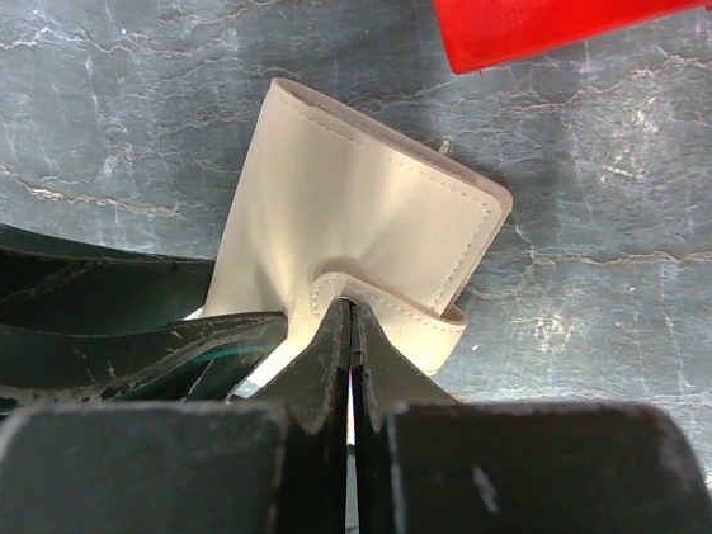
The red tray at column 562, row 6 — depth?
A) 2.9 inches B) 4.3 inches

A

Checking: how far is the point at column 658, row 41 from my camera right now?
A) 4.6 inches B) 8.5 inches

A

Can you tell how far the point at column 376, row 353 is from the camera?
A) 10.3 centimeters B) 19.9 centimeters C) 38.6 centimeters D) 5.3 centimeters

A

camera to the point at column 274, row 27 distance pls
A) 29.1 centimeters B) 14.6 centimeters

B

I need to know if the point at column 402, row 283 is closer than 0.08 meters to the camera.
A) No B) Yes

A

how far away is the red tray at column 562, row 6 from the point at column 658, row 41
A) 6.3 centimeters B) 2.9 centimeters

A

